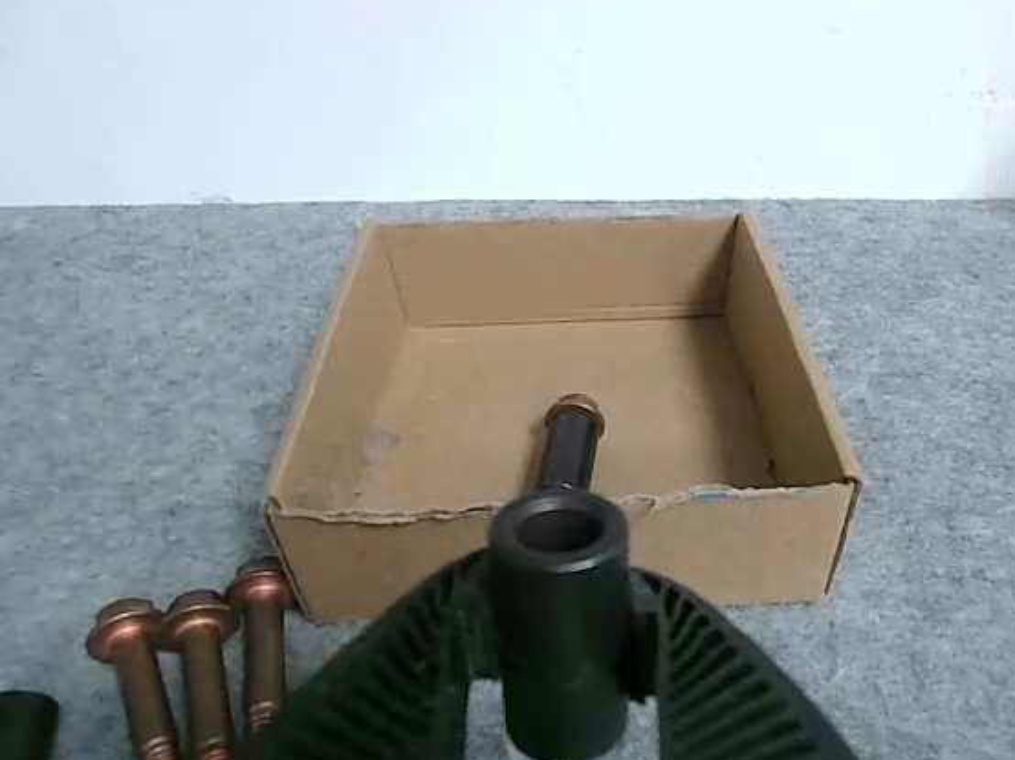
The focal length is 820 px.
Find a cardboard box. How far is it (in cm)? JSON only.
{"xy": [462, 326], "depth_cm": 35.9}
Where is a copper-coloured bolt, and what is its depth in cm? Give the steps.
Position in the image: (196, 625)
Opposite edges: (193, 757), (198, 590)
Size in pixels = √((198 - 193)² + (757 - 590)²) = 167 px
Actual size ≈ 4.6 cm
Distance = focal length × actual size / size in pixels = 820 × 4.6 / 167 = 22.6 cm
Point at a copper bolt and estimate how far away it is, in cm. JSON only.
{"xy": [123, 630], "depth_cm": 22.7}
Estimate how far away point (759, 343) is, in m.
0.31
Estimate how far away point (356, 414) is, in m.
0.28
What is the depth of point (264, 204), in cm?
45.3
